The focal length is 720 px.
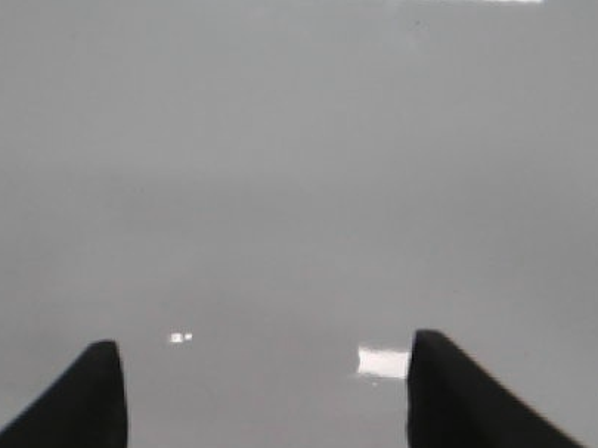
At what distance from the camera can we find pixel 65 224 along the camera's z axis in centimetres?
30.8

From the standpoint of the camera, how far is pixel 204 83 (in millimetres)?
315

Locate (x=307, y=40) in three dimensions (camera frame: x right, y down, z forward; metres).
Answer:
(0.004, -0.082, 0.319)

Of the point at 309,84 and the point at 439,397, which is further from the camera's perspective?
the point at 309,84

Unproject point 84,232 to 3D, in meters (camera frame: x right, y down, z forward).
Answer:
(-0.092, 0.003, 0.309)

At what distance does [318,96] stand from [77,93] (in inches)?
4.17

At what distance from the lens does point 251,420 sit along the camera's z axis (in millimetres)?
307

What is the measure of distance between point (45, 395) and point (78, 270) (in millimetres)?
225

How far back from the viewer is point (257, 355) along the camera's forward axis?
30.9 cm

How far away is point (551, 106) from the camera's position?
1.058 feet

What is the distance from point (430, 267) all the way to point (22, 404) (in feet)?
0.596

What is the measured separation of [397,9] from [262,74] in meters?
0.067

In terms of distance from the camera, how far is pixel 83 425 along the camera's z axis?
0.293 feet

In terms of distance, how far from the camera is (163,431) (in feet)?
1.001

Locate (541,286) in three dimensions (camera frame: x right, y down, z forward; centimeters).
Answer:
(10.4, 2.7, 31.8)

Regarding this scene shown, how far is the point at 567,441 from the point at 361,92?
0.247 m

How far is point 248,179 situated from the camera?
314mm

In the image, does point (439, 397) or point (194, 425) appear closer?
point (439, 397)

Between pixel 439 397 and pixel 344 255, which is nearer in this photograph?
pixel 439 397

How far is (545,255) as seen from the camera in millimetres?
319

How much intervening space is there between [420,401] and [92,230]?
0.227 m
